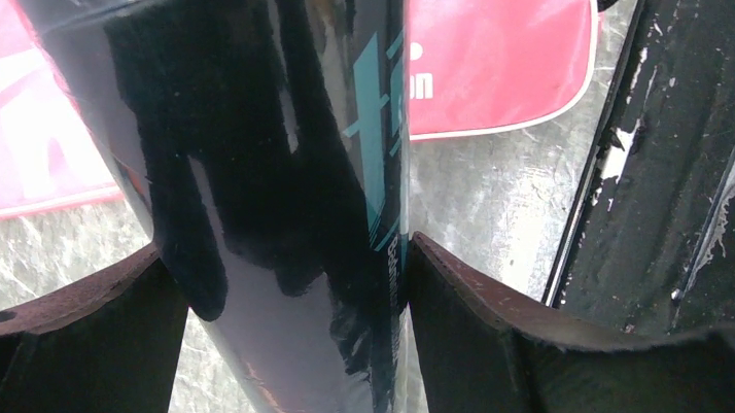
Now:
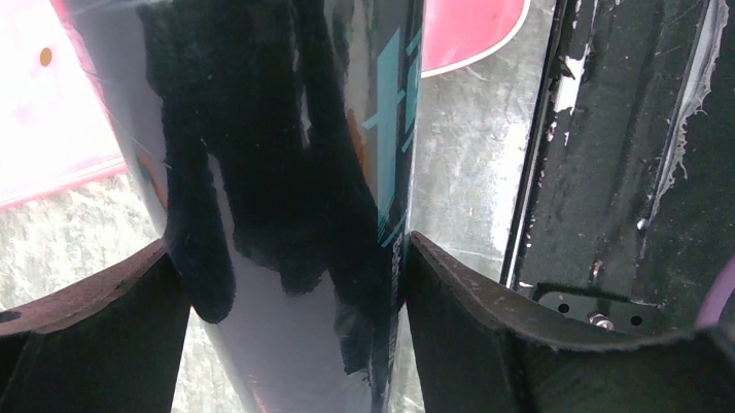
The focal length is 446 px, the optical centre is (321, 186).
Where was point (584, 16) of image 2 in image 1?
[638, 93]
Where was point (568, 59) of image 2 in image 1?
[619, 131]
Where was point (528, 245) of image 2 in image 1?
[562, 301]
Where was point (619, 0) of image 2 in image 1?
[673, 82]
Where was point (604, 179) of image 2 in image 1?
[643, 247]
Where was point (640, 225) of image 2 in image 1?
[675, 295]
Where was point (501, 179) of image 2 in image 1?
[543, 236]
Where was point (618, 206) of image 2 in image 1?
[654, 274]
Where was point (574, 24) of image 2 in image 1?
[628, 99]
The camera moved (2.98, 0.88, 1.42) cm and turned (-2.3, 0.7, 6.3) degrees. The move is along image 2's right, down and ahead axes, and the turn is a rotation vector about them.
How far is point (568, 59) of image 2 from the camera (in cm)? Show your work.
Same point in image 1: (619, 131)
Lens distortion: small
Corrected for the turn = (619, 131) rotated by (2.3, -0.7, -6.3) degrees = (605, 81)
Disparity in x = 605 - 568 = 37 px
Pixels from centre = 605 - 321 = 284 px
Depth = (focal length × move right - pixels from centre × move ahead) / disparity = (446 × 2.98 - 284 × 1.42) / 37 = (1329.08 - 403.28) / 37 = 925.8 / 37 = 25.0 cm
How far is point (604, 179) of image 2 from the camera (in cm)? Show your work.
Same point in image 1: (643, 247)
Lens distortion: small
Corrected for the turn = (643, 247) rotated by (2.3, -0.7, -6.3) degrees = (638, 194)
Disparity in x = 638 - 604 = 34 px
Pixels from centre = 638 - 321 = 317 px
Depth = (focal length × move right - pixels from centre × move ahead) / disparity = (446 × 2.98 - 317 × 1.42) / 34 = (1329.08 - 450.14) / 34 = 878.94 / 34 = 25.9 cm
